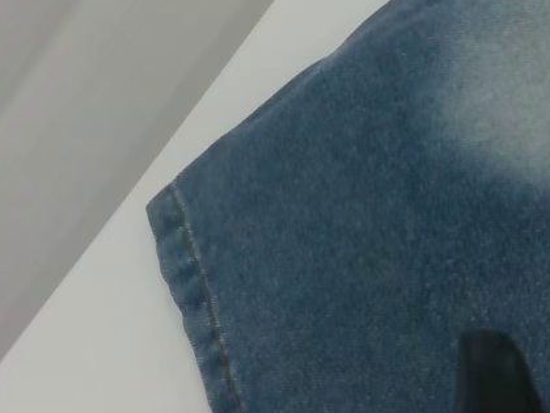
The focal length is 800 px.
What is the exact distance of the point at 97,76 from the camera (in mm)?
366

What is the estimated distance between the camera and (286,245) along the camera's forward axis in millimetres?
276

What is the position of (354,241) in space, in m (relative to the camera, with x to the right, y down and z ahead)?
(0.026, 0.012, 0.262)

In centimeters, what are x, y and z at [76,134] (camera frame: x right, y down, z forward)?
(-8.7, -3.2, 36.3)

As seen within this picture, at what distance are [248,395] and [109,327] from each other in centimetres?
7.3

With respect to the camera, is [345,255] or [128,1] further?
[128,1]

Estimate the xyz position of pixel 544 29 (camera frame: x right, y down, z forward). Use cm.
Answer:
(8.5, -5.6, 25.1)

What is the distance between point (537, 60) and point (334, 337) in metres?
0.108

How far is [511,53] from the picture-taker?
253mm

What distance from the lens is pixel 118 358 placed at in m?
0.305

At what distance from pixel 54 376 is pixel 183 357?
0.199 feet

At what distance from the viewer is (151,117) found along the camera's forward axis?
0.347m

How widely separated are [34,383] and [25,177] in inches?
3.78

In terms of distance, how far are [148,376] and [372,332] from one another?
0.092 metres

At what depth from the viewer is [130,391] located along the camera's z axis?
0.974ft

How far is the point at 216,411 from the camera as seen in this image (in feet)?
0.892

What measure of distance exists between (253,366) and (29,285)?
129mm

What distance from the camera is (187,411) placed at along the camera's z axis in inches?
11.09

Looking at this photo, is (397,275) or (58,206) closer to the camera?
(397,275)

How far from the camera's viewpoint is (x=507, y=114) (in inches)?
9.69
